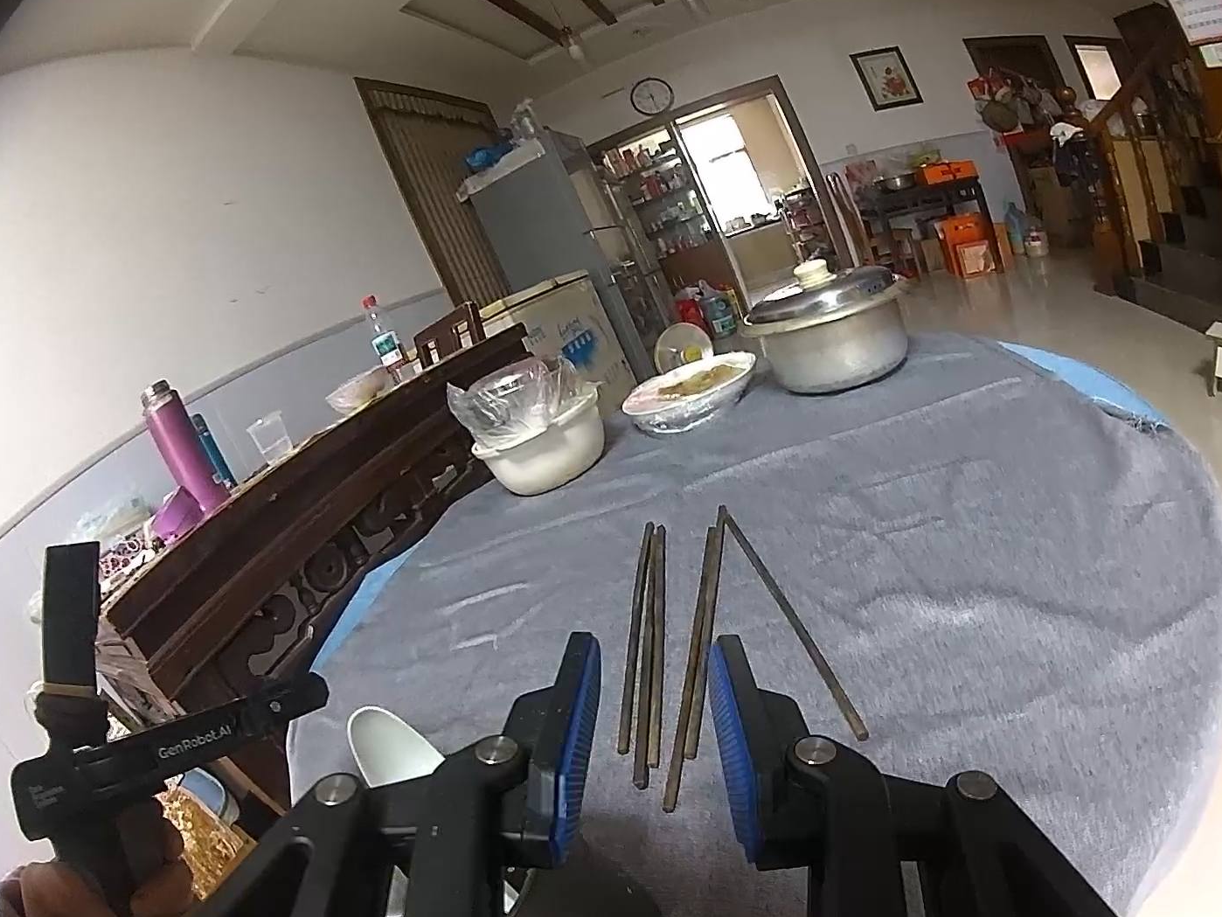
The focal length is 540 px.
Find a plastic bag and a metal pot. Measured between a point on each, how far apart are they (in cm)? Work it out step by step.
Plastic bag: at (515, 401), depth ≈ 63.1 cm
Metal pot: at (836, 330), depth ≈ 53.9 cm
Difference across the image ≈ 37.2 cm
Depth difference = 63.1 - 53.9 = 9.2 cm
Distance = √(difference across the image² + depth difference²) = √(37.2² + 9.2²) = 38.3 cm
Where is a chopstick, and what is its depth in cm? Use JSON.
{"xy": [724, 516], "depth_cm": 44.4}
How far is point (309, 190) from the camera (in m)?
1.701
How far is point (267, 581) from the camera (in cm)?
50.2
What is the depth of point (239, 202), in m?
1.347
